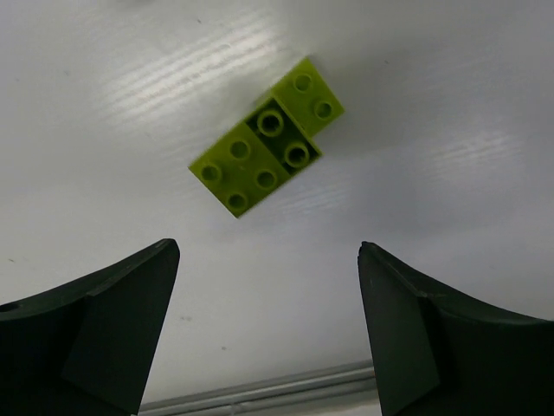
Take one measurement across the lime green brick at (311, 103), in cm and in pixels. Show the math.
True span ≈ 3.0 cm
Opposite edges: (288, 74), (328, 124)
Span in the image = sqrt((328 - 288)^2 + (124 - 74)^2) = 64 px
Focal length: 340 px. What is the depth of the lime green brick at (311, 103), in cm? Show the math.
Depth = focal length * true span / span in the image = 340 * 3.0 / 64 = 15.9 cm
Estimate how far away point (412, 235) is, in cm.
21.3
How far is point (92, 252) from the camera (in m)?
0.234
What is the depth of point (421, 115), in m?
0.180
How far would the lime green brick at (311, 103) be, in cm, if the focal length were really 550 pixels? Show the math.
Depth = focal length * true span / span in the image = 550 * 3.0 / 64 = 25.8 cm
